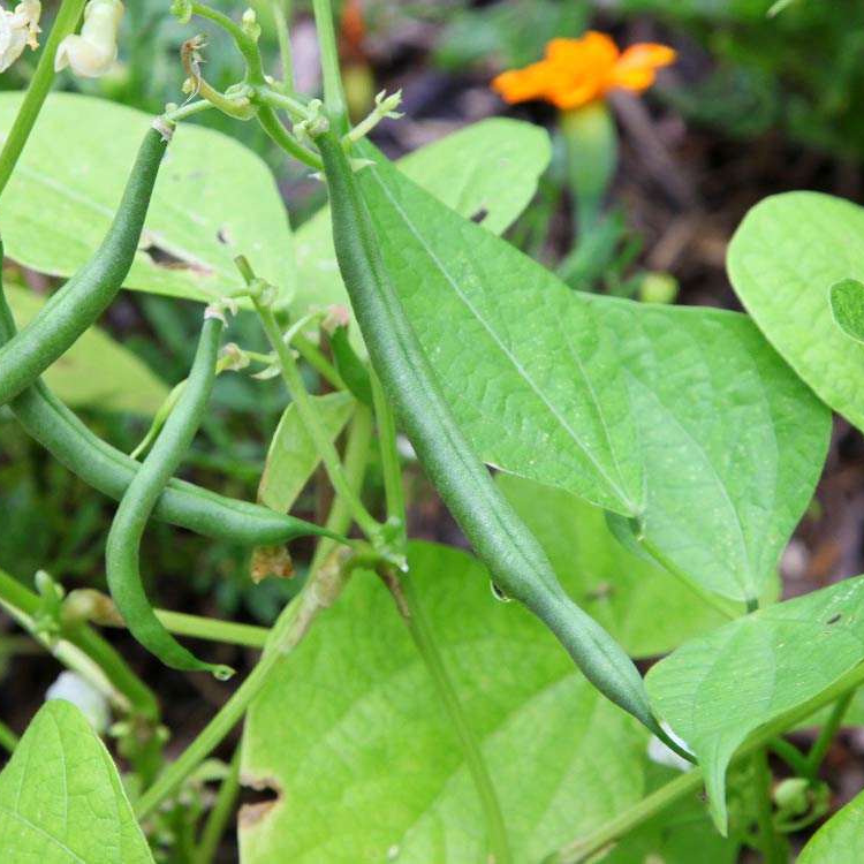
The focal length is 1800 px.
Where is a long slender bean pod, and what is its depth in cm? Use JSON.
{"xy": [460, 455], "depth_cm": 31.5}
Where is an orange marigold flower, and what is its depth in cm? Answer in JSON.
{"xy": [584, 72], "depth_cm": 53.6}
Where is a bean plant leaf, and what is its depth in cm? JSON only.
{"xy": [608, 394], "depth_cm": 34.3}
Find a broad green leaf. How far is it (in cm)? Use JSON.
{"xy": [96, 179], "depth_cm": 39.4}
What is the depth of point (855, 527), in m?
0.62
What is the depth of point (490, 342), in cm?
33.5
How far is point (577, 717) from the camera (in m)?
0.38
